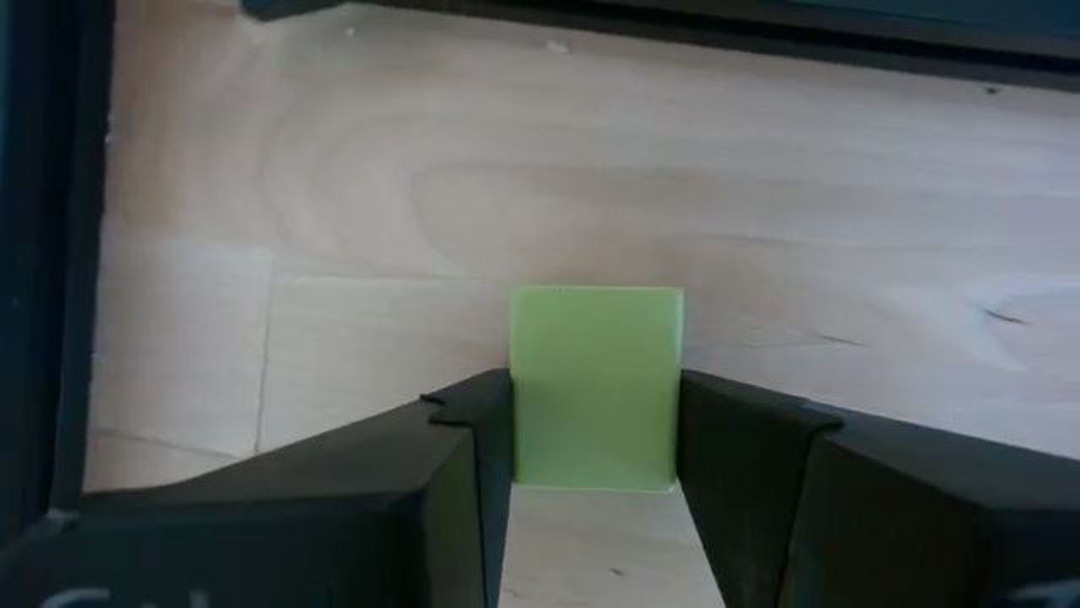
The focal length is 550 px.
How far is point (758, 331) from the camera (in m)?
0.116
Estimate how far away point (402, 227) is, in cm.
11.7
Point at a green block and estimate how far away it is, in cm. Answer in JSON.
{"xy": [594, 335], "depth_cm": 10.1}
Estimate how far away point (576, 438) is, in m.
0.103
